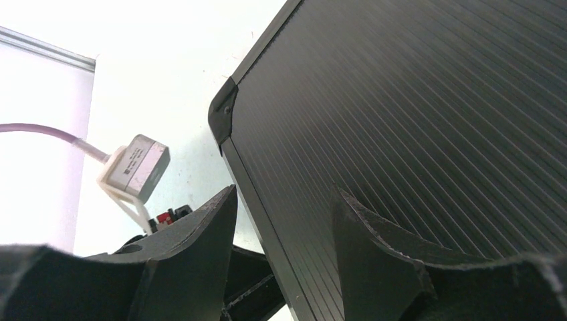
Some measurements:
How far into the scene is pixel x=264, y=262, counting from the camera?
Approximately 22.2 cm.
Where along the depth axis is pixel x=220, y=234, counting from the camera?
Approximately 11.2 cm.
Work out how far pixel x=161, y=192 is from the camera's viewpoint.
Approximately 44.9 cm.
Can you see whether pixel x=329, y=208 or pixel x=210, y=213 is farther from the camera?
Pixel x=329, y=208.
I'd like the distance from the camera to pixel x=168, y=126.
Approximately 45.7 cm.
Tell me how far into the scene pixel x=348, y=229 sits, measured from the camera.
Approximately 11.0 cm.
